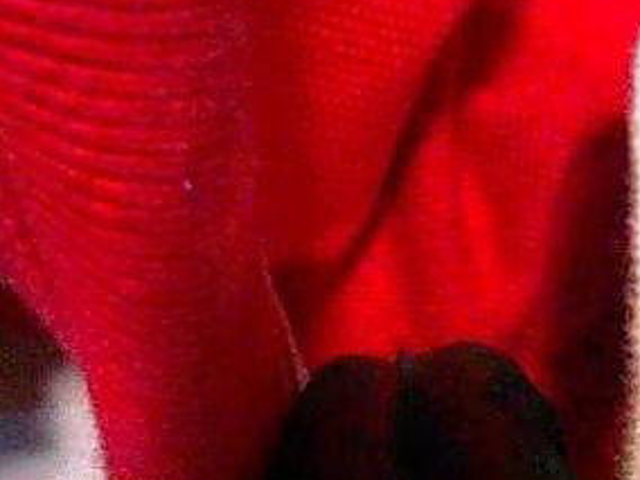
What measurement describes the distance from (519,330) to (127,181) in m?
0.07

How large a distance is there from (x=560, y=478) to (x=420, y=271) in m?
0.06

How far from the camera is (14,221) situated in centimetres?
6.2

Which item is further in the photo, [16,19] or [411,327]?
[411,327]

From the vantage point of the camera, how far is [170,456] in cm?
6.7

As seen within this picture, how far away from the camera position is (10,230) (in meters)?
0.06

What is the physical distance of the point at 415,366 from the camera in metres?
0.09

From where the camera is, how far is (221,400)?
67 mm

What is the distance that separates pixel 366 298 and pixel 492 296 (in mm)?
18

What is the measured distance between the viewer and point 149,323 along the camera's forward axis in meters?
0.06

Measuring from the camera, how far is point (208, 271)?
61 mm

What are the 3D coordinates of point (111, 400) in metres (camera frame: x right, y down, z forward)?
(-0.015, 0.012, 0.066)

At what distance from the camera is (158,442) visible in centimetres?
6.6

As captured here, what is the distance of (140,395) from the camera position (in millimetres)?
65

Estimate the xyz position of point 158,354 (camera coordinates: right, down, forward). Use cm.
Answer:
(-1.1, 0.8, 6.3)

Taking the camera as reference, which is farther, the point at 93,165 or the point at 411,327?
the point at 411,327

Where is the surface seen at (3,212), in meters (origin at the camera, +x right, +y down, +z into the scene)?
(-0.022, -0.002, 0.062)

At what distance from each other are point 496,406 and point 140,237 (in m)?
0.03

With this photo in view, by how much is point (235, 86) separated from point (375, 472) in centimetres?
3.0
